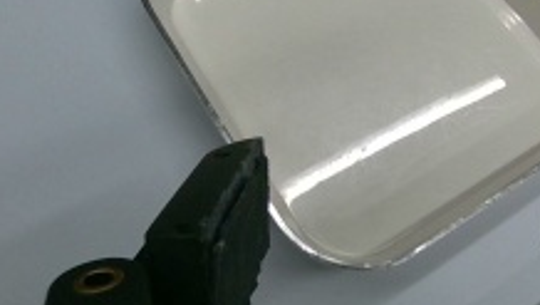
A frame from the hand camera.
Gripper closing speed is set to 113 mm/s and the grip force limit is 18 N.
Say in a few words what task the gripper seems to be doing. Gripping or reaching for a tray's edge
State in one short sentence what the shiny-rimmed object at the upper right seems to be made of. It seems to be made of shiny metal, possibly with a pale coating.
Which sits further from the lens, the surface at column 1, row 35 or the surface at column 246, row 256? It would be the surface at column 1, row 35.
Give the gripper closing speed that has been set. 113 mm/s
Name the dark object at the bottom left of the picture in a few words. A black gripper finger
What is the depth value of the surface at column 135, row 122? The depth is 20.7cm.
